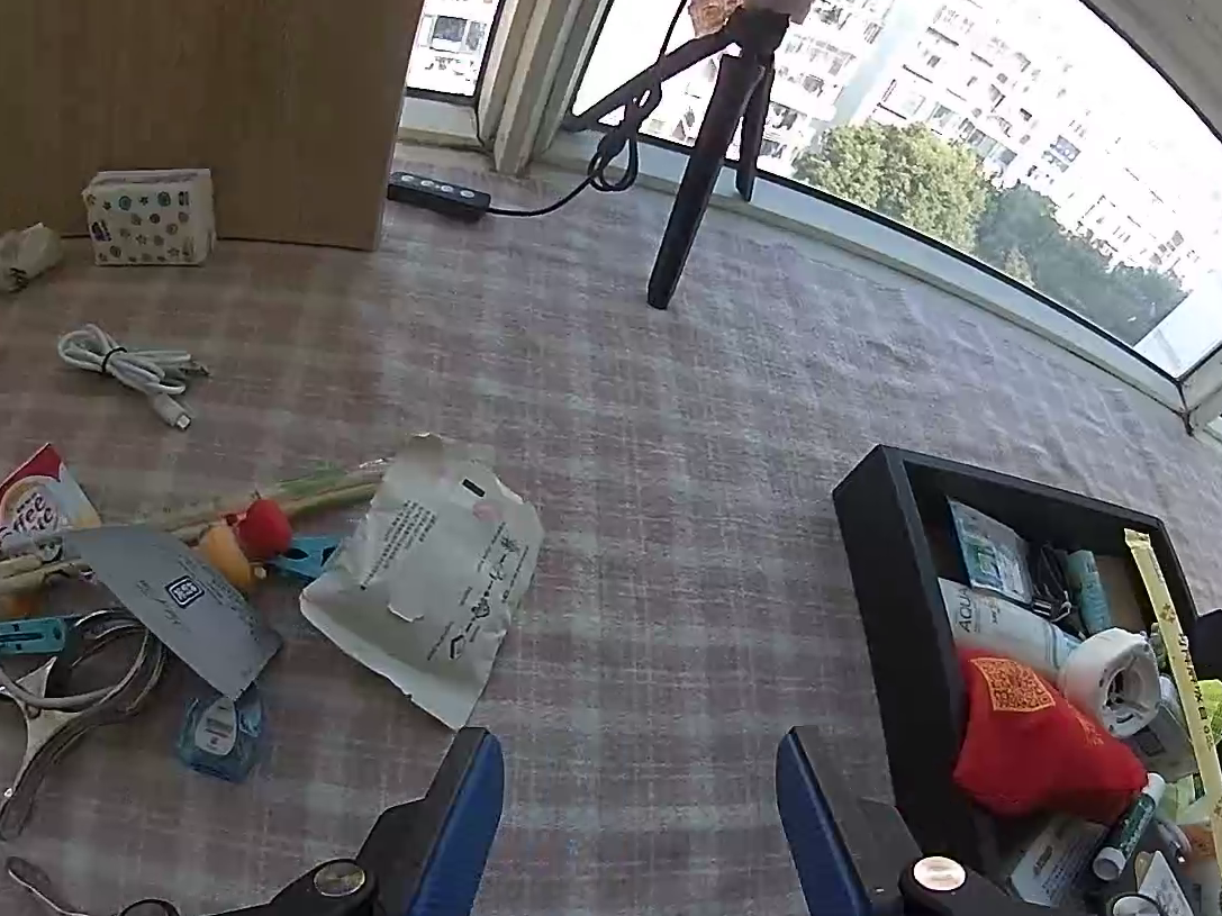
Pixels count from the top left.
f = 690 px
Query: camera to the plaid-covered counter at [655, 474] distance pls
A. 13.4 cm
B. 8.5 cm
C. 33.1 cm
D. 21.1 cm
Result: C
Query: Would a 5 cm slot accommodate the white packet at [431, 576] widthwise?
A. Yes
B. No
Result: B
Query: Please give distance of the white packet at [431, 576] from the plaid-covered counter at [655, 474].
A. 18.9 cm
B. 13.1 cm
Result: B
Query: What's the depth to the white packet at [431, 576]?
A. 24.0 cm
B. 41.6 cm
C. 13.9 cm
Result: A
